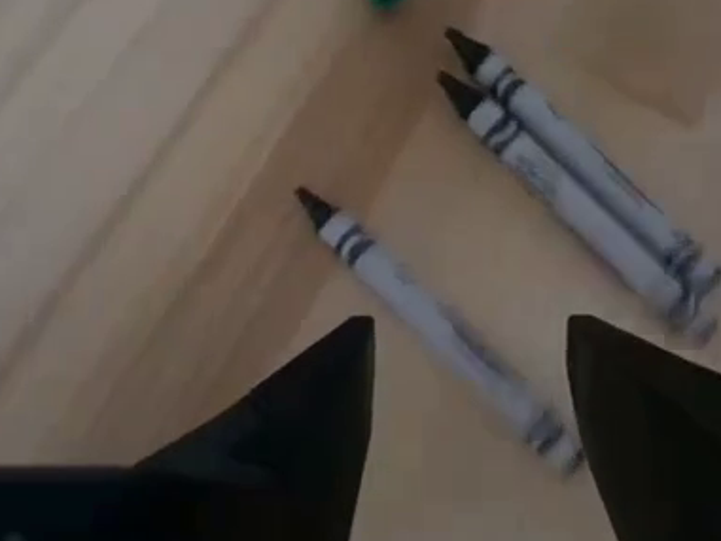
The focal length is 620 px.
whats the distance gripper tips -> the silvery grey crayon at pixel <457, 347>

1.4 in

